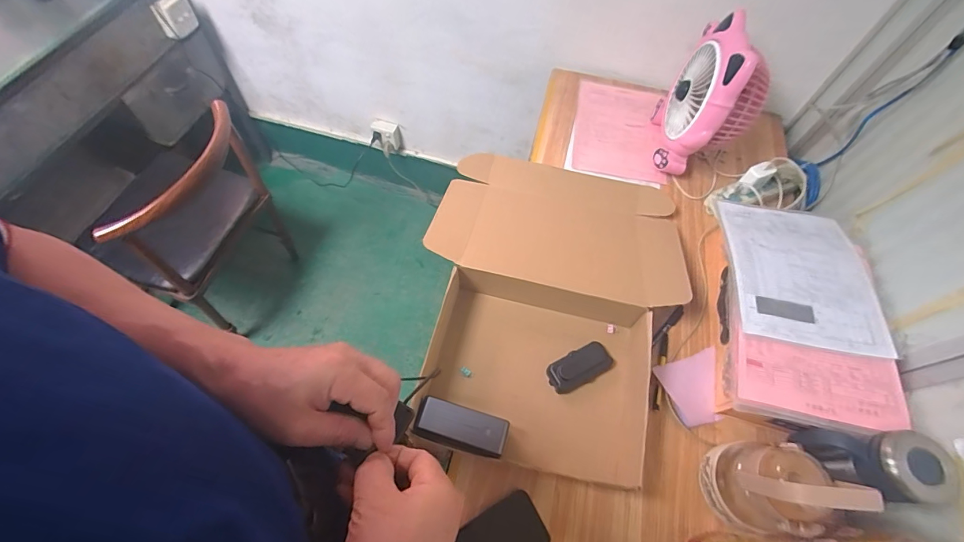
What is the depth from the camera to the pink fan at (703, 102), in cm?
85.7
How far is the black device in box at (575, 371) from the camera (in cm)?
68.8
